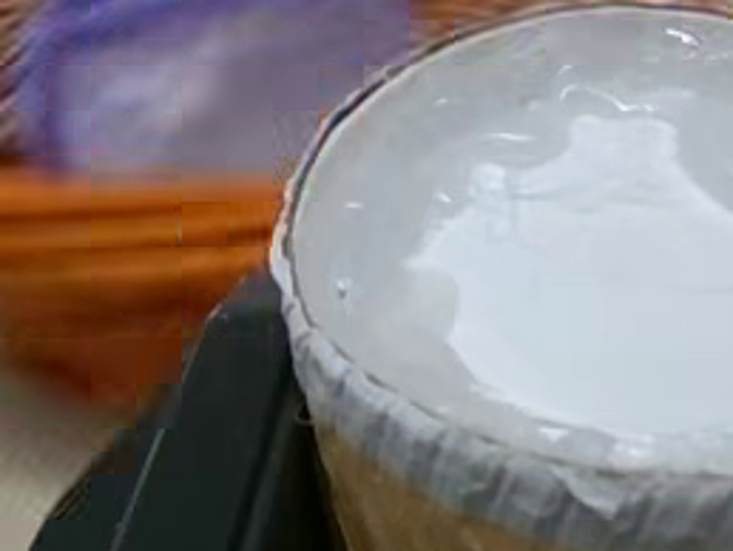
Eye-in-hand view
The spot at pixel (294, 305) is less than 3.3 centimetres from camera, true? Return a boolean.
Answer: False
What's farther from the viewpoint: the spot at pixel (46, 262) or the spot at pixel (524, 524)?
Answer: The spot at pixel (46, 262).
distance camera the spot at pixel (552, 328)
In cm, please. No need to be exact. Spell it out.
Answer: Seven centimetres.
